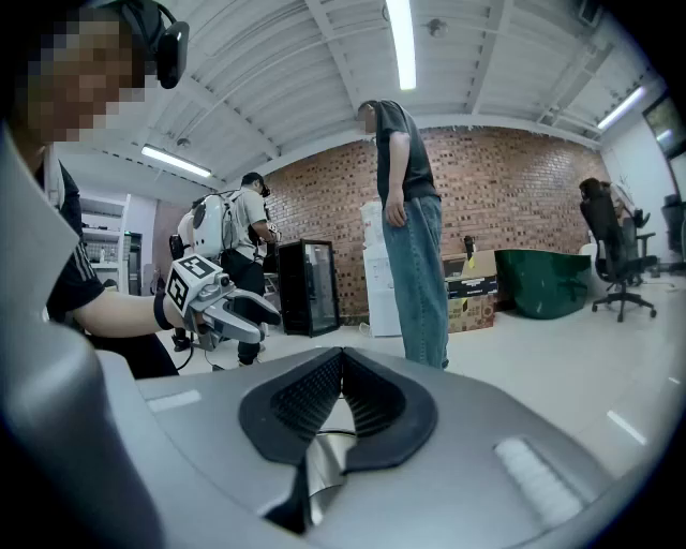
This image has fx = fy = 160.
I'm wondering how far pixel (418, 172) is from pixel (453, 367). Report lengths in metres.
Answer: around 1.07 m
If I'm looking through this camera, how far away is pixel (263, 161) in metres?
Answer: around 2.36 m
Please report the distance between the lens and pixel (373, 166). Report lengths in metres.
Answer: around 1.80 m
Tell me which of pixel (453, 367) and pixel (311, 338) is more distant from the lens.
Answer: pixel (311, 338)
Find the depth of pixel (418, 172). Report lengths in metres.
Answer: around 0.61 m
